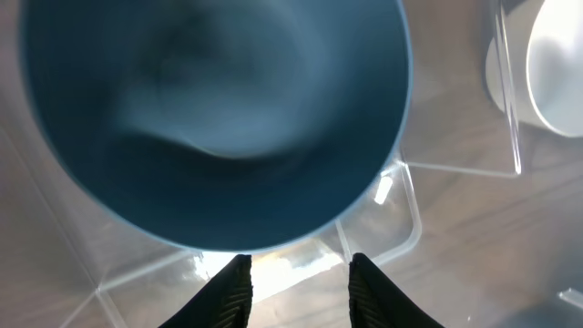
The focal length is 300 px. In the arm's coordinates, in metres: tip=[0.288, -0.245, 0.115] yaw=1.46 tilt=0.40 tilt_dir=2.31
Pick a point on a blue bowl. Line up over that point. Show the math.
Blue bowl: at (219, 105)
Where the gripper would land: (245, 185)
Gap right in the image ≈ -0.016 m
Gap up in the image ≈ 0.056 m
Image right, in the arm's axes = (cos(yaw), sin(yaw)) = (cos(1.46), sin(1.46)) = (0.111, 0.994)
Image up, in the arm's axes = (-sin(yaw), cos(yaw)) = (-0.994, 0.111)
Move = gap right × image right + gap up × image up = -0.016 × (0.111, 0.994) + 0.056 × (-0.994, 0.111) = (-0.057, -0.010) m
New position = tip + move = (0.288, -0.245) + (-0.057, -0.010) = (0.231, -0.255) m
Length of the move = √((-0.057)² + (-0.010)²) = 0.058 m
Lined up to begin with (within 0.02 m)? 0.058 ≥ 0.02, so no
